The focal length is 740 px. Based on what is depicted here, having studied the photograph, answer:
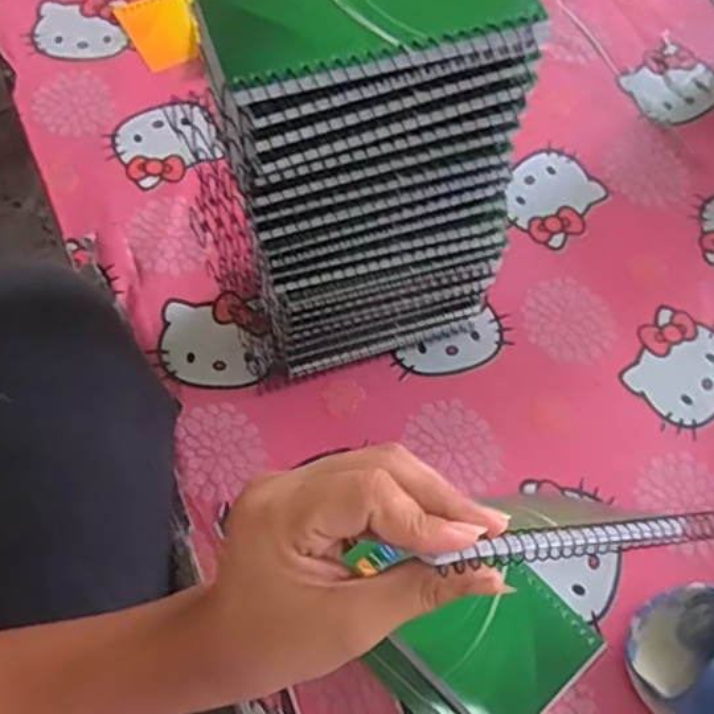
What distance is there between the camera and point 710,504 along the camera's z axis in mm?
461

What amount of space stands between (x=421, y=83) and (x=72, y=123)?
14.69 inches

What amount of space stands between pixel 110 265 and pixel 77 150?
11.1cm

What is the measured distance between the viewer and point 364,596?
0.248m

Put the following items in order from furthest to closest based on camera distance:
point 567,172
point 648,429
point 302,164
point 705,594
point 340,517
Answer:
point 567,172
point 648,429
point 705,594
point 302,164
point 340,517

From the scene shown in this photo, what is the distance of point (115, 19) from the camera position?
2.142 feet

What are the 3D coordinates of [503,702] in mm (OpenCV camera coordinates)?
(76, 181, 370)

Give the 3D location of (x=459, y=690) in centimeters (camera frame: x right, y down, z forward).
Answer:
(5.4, 17.5, 37.1)

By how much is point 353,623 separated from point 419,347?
0.931 ft

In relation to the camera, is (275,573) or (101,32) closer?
(275,573)

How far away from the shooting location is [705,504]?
0.461 meters

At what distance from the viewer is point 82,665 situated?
0.927ft

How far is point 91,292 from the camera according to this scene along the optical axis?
40.3 centimetres

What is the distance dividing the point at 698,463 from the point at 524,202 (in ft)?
0.756

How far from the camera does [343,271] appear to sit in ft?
1.337

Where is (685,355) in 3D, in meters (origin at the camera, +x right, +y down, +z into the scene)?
(0.228, 0.000, 0.514)

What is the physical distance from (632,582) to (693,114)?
39.0 centimetres

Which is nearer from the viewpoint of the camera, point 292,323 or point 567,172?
point 292,323

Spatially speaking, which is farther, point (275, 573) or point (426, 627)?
point (426, 627)

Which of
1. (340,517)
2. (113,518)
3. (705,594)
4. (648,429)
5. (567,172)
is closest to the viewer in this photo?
(340,517)

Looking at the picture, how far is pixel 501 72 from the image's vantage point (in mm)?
331

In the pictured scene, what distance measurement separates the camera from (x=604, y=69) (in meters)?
0.639

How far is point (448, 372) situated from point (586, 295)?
0.119 m
